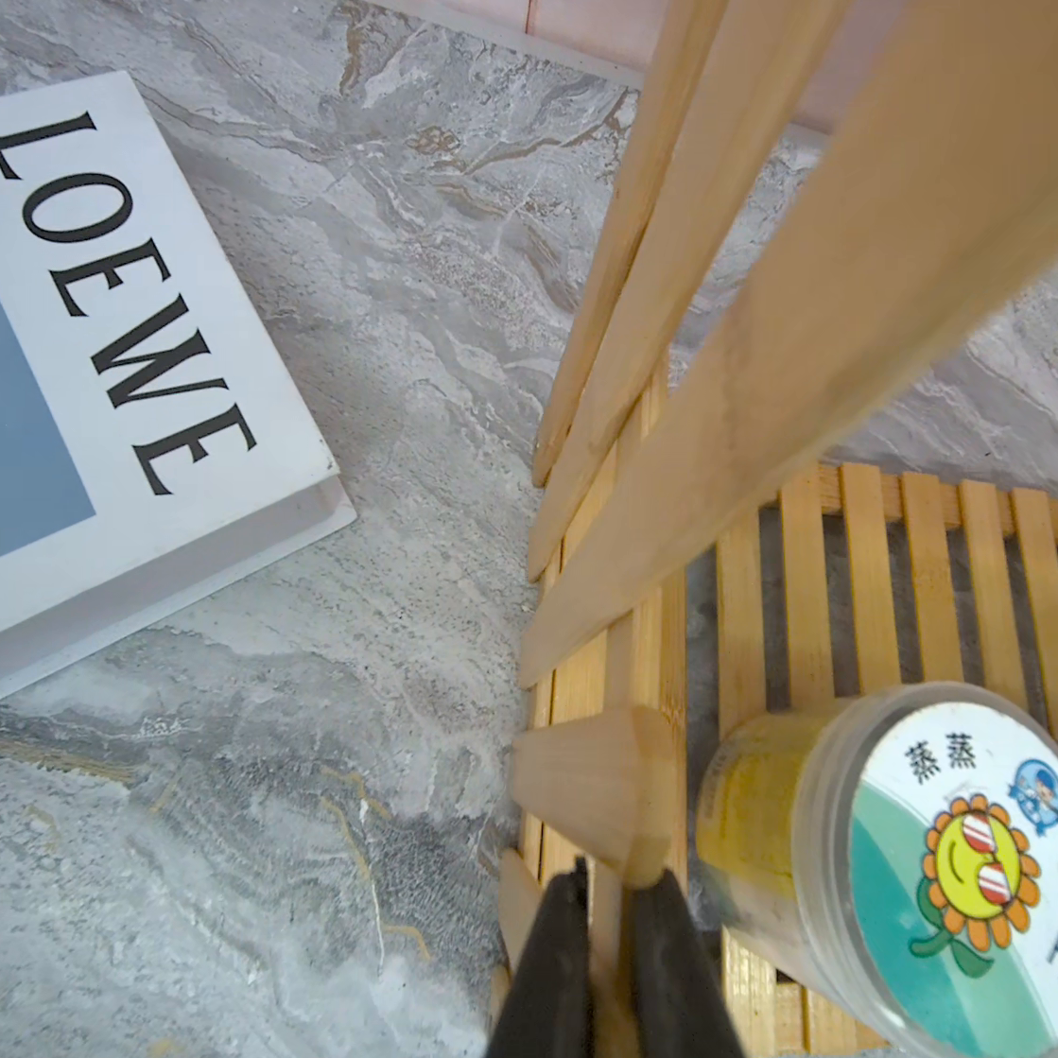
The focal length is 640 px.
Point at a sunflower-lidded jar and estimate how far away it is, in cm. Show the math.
Location: (901, 848)
Opposite edges: (831, 999), (1020, 710)
Size in the image = sqrt((1020 - 831)^2 + (999 - 710)^2) = 345 px
Real size: about 8.1 cm
Distance = focal length * real size / size in the image = 640 * 8.1 / 345 = 15.0 cm
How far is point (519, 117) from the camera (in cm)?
31.8
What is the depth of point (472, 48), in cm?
32.2
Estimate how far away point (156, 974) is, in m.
0.195
